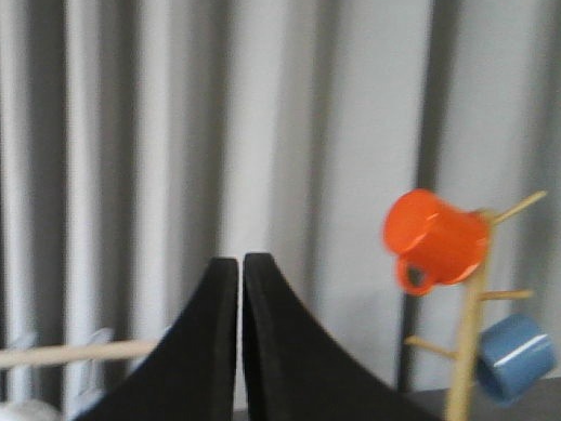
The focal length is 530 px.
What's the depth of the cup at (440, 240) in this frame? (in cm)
48.9
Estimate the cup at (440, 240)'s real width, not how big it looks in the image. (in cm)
8.9
